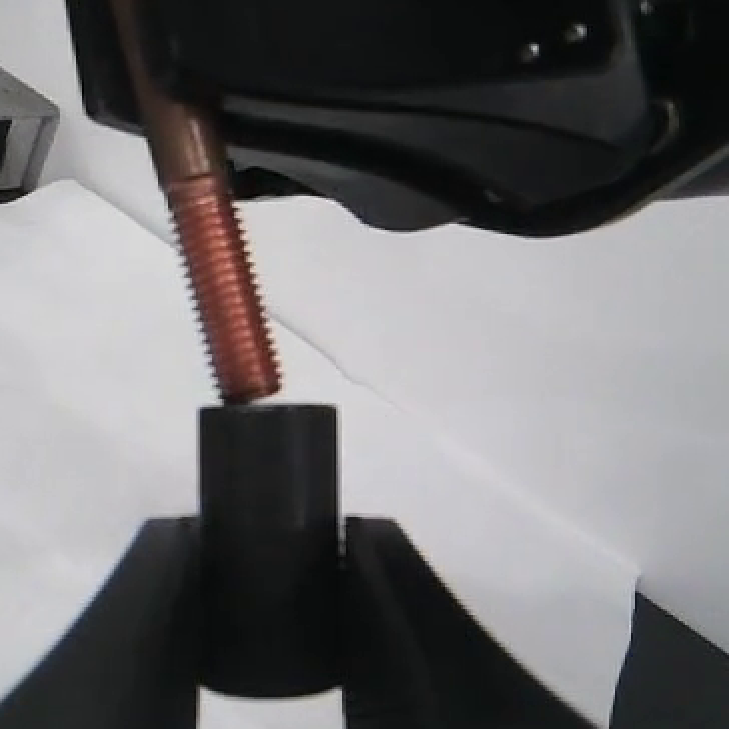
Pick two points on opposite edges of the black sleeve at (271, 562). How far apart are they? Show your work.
Actual size ≈ 3.2 cm
Edge pixels: (271, 405), (271, 697)
Size in pixels = 697 - 405 = 292 px
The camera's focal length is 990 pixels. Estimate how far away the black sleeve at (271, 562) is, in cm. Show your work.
Distance = focal length · actual size / size in pixels = 990 · 3.2 / 292 = 10.8 cm
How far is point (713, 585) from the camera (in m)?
0.758
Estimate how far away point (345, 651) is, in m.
0.110
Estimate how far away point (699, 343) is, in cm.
70.6
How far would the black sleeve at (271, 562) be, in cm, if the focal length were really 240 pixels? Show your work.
Distance = focal length · actual size / size in pixels = 240 · 3.2 / 292 = 2.6 cm
